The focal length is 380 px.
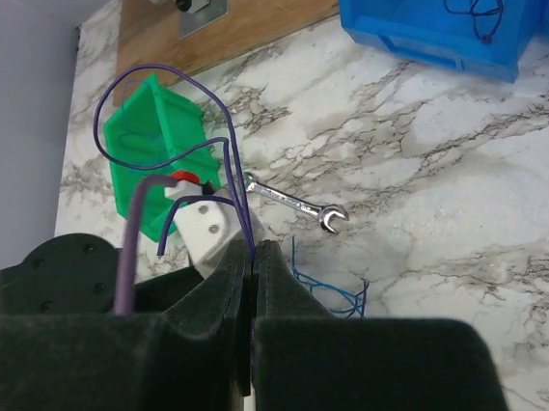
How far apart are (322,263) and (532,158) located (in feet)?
0.667

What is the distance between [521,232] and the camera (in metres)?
0.291

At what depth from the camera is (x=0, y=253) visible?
28.16 inches

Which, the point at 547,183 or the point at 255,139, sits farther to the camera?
the point at 255,139

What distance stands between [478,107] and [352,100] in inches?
4.74

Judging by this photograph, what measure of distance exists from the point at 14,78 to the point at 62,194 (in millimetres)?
259

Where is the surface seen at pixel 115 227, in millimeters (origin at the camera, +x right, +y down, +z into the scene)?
(-260, 35, 615)

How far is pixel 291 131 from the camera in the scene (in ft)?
1.427

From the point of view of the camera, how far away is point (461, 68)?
304 millimetres

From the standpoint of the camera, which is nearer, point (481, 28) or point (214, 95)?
point (481, 28)

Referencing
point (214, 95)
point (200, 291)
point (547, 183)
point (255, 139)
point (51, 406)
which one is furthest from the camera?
point (214, 95)

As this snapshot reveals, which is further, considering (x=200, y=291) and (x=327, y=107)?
(x=327, y=107)

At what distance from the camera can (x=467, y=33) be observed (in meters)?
0.331

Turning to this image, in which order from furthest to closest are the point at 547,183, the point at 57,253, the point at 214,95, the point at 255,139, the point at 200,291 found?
the point at 214,95
the point at 255,139
the point at 547,183
the point at 57,253
the point at 200,291

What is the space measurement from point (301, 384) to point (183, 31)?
2.007 ft

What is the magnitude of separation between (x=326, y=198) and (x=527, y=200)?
17.6 centimetres

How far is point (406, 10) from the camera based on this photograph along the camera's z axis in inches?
14.49

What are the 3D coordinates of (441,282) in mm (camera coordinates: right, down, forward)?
(141, 65, 320)

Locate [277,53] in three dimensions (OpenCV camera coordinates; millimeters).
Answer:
(3, -188, 464)

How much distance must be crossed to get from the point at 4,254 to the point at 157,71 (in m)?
0.473

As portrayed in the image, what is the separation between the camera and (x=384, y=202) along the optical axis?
0.359 m

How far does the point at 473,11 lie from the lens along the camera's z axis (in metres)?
0.317

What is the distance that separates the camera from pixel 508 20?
0.241 m
